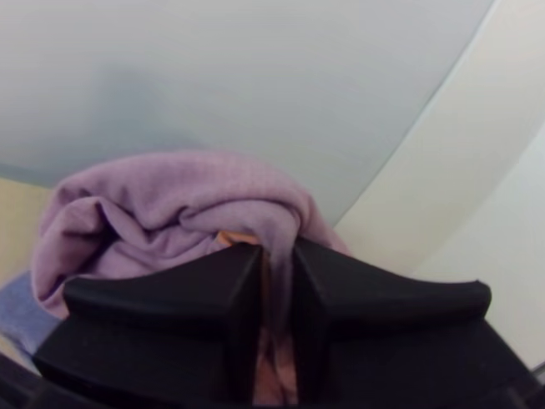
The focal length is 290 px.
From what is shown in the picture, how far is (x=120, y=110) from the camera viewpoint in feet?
0.849

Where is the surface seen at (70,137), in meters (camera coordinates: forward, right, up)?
(0.252, -0.223, 0.066)

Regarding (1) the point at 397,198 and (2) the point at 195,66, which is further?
(1) the point at 397,198

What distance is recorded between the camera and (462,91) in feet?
1.366

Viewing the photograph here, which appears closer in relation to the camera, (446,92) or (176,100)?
(176,100)

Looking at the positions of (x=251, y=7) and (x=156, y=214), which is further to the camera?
(x=251, y=7)

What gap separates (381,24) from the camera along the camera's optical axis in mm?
283

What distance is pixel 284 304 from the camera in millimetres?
92

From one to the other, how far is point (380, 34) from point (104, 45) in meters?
0.316

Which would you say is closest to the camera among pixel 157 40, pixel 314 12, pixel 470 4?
pixel 157 40

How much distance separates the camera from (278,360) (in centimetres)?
9.6

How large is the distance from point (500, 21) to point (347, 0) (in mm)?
343

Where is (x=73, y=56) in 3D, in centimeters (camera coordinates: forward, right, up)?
(19.5, -19.1, 13.2)

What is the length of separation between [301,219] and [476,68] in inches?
20.51

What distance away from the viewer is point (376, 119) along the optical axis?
1.356 ft

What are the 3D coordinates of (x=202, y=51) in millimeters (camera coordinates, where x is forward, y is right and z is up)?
(247, -70, 148)

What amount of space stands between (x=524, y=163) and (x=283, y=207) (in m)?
1.337

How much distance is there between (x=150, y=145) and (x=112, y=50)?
12.2 cm

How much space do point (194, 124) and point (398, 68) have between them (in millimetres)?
292

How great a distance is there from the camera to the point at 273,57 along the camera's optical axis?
0.915ft

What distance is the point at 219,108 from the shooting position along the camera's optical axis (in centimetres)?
30.6

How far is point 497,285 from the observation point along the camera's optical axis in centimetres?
93.0

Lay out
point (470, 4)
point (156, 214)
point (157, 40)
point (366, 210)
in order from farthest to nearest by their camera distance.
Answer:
point (366, 210) → point (470, 4) → point (157, 40) → point (156, 214)
